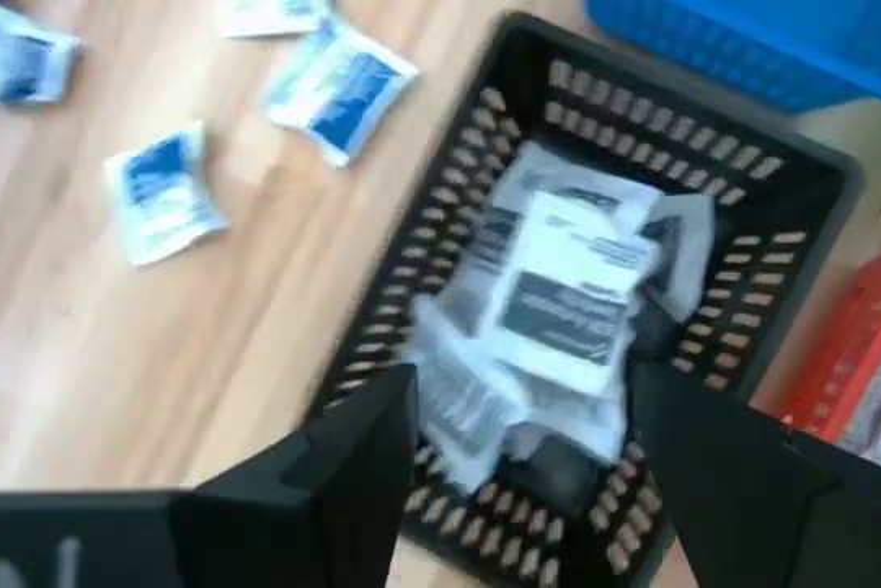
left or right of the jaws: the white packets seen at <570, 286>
Right.

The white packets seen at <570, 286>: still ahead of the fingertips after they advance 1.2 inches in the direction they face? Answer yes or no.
Yes.

